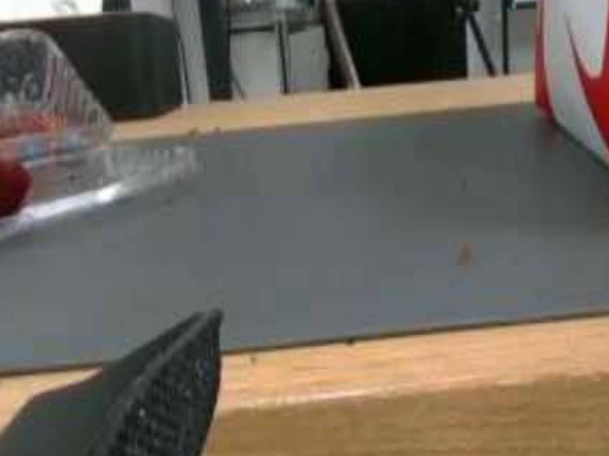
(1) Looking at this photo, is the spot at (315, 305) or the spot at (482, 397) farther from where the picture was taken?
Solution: the spot at (315, 305)
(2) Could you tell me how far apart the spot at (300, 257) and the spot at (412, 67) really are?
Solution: around 96.1 inches
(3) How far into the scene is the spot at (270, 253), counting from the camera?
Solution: around 11.1 inches
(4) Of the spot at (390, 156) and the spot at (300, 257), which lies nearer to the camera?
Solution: the spot at (300, 257)
